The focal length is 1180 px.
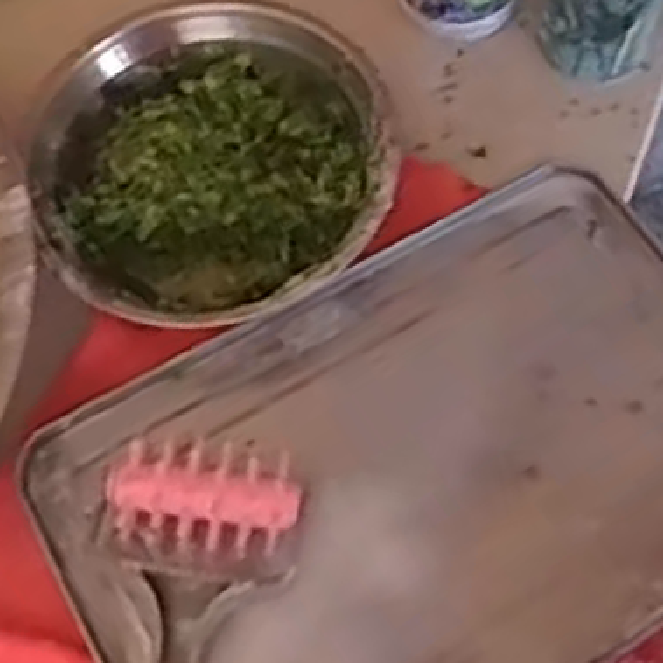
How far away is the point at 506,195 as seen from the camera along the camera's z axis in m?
0.637

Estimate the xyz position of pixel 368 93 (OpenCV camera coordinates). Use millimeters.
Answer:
(20, -125, 615)

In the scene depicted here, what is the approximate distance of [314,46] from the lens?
61.5 centimetres

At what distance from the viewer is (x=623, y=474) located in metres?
0.571

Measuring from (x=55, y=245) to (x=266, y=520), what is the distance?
173 mm

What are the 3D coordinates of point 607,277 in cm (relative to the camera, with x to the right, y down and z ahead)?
(14.7, -2.9, 61.6)

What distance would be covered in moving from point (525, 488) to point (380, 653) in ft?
0.341

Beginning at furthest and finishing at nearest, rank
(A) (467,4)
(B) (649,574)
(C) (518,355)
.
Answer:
1. (A) (467,4)
2. (C) (518,355)
3. (B) (649,574)

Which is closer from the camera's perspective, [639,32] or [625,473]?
[625,473]

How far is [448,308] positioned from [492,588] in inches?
5.75

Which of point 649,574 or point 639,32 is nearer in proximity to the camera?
point 649,574

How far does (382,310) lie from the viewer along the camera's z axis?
61.9cm

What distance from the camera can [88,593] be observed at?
57.5 centimetres

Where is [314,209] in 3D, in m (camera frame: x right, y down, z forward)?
(-0.009, -0.066, 0.638)

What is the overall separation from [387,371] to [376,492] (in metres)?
0.062

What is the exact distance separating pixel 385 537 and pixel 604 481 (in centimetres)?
11.0

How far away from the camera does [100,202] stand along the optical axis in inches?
24.24

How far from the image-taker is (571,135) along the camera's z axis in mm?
664

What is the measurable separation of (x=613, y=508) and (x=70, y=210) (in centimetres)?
31.2

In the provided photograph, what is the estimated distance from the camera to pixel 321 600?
56.9 cm

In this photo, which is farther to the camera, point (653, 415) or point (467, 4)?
point (467, 4)

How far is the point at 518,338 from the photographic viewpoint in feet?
1.988

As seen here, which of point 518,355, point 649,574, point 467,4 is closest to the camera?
point 649,574
